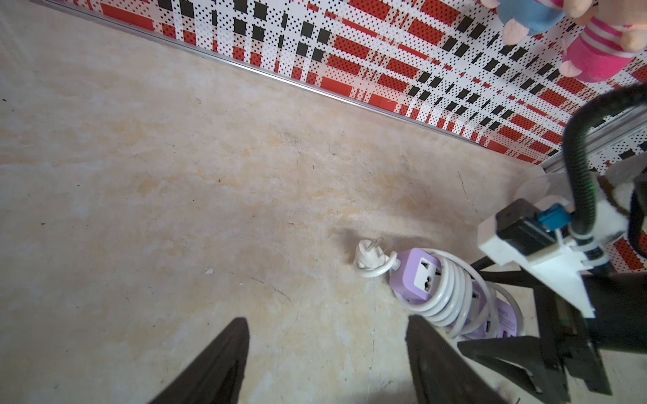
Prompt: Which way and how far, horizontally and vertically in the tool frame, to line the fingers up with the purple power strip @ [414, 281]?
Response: Right 10.0 centimeters, down 10.7 centimeters.

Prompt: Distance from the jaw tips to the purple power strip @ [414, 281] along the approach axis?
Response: 12.9 centimeters.

